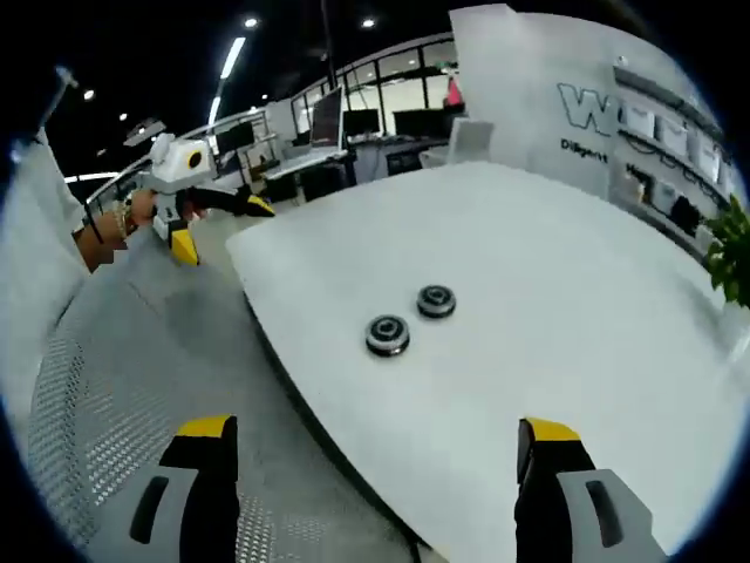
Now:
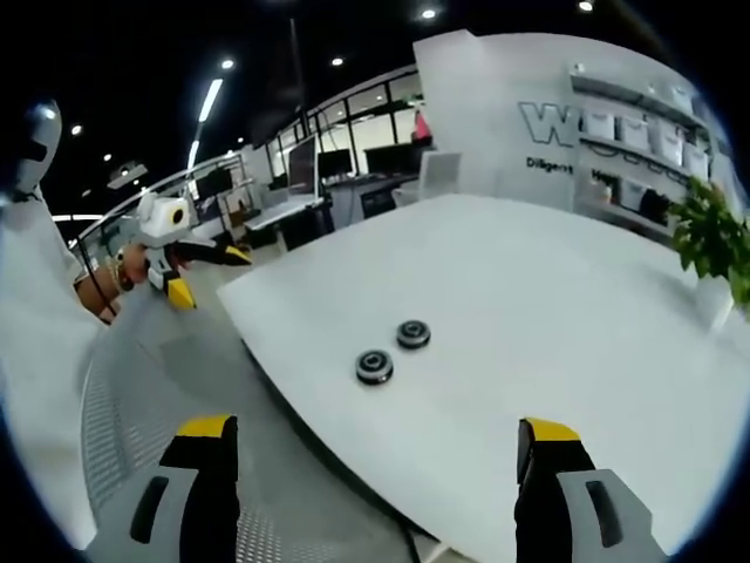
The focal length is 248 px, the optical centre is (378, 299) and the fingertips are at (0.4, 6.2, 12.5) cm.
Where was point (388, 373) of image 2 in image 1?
[403, 344]
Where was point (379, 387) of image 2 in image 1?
[391, 360]
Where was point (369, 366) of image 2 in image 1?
[382, 334]
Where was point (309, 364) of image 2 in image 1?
[318, 326]
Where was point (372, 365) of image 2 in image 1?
[385, 333]
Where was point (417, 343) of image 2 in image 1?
[440, 312]
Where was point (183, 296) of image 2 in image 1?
[187, 250]
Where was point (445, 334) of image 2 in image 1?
[471, 306]
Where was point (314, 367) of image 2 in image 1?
[322, 331]
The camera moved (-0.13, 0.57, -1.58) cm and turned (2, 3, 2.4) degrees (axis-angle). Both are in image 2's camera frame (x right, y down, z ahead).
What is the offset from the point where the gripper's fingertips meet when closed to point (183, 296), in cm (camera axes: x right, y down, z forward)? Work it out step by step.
In image 1: (187, 250)
Lens distortion: too large to triangulate
Depth ~ 22.2 cm
Right of the camera ~ -22.5 cm
Down from the camera ~ -0.4 cm
From the fingertips = (right, down, depth) - fingertips = (-22.5, -0.4, 22.2) - (0.4, 6.2, 12.5) = (-22.9, -6.6, 9.7) cm
Between the fingers? no
